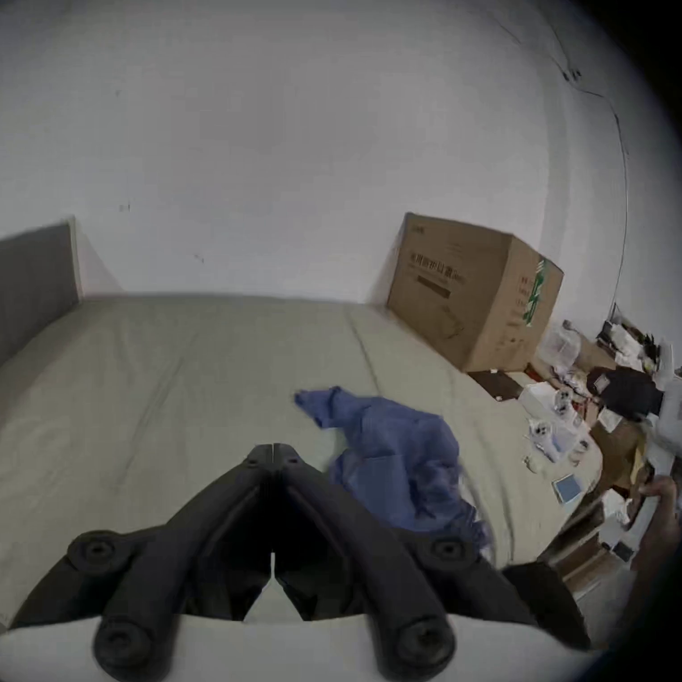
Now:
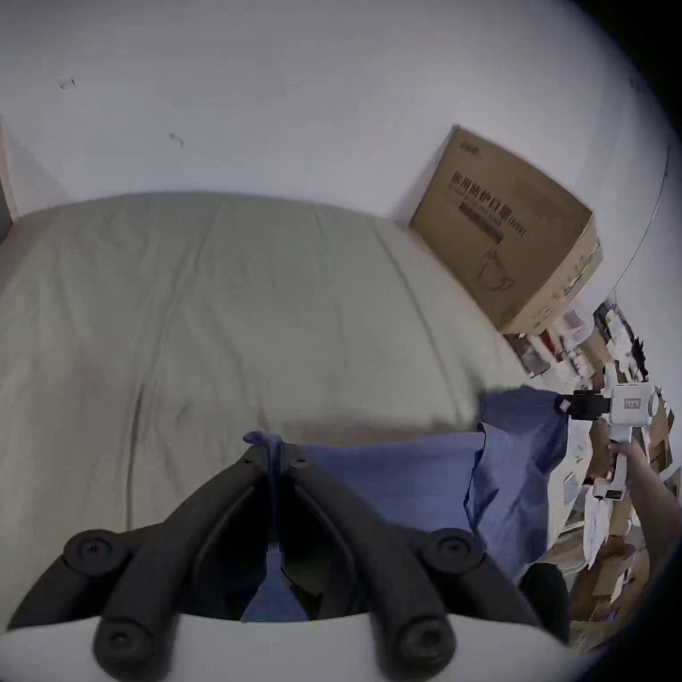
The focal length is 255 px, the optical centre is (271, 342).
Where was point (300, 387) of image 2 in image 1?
[260, 398]
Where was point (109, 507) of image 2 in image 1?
[131, 442]
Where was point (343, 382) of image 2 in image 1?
[290, 397]
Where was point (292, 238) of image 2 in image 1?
[275, 323]
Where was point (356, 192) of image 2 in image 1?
[333, 286]
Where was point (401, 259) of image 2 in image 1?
[365, 330]
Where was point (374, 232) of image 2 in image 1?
[346, 314]
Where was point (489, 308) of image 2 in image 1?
[450, 354]
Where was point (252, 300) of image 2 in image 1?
[239, 356]
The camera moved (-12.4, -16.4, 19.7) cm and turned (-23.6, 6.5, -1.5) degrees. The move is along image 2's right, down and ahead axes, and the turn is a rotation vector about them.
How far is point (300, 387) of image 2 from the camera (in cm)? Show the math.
In image 1: (260, 398)
Lens distortion: small
With the camera's turn undone = (260, 398) rotated by (23.6, -6.5, 1.5) degrees = (230, 291)
Disparity in y = 291 - 387 = -96 px
Pixels from centre = 291 - 342 = -51 px
Depth = (focal length × move down - pixels from centre × move ahead) / disparity = (255 × (-16.4) - (-51) × 19.7) / (-96) = (-4182 - (-1004.7)) / (-96) = -3177.3 / (-96) = 33.1 cm
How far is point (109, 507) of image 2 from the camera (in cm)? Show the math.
In image 1: (131, 442)
Lens distortion: too large to triangulate
Estimated depth ≈ 19.3 cm
